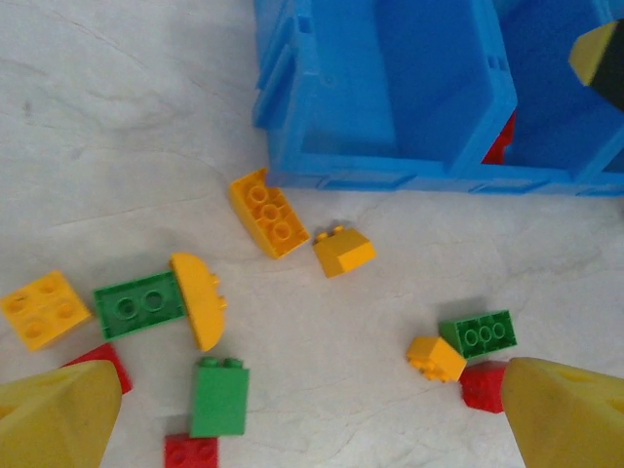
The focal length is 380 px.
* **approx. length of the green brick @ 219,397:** 5.1cm
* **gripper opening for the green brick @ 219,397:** 3.4cm
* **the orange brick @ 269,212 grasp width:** 3.6cm
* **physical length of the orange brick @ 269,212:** 6.3cm
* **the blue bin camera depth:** 29.3cm
